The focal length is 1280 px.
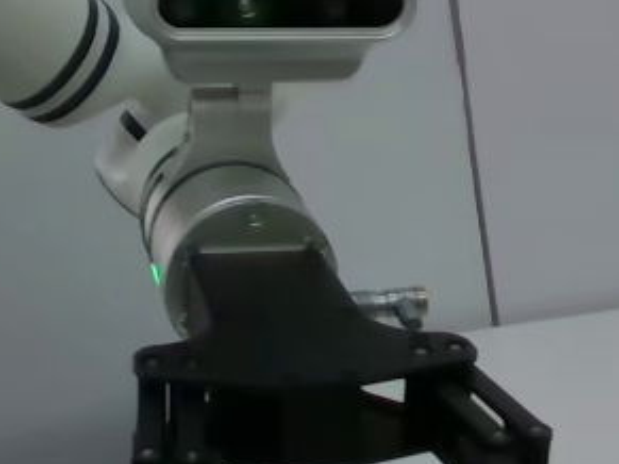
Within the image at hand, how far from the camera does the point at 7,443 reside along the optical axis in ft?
2.696

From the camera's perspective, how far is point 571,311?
0.840 metres

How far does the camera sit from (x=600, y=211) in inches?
32.45

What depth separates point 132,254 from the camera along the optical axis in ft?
2.631

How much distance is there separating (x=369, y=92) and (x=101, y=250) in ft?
0.636

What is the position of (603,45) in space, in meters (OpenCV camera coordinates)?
(0.178, -0.114, 0.801)

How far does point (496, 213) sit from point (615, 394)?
0.162m

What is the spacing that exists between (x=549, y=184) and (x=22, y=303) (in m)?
0.340

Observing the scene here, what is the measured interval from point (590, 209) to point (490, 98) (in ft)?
0.312

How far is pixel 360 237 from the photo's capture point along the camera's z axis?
0.819 meters

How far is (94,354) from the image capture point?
813 mm

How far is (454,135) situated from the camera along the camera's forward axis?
0.807 m

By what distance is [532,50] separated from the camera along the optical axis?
80.0 centimetres

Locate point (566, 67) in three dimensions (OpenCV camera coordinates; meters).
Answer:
(0.157, -0.101, 0.803)

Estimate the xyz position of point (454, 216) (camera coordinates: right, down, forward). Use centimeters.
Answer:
(9.1, -1.0, 81.8)

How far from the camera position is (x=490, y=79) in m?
0.802
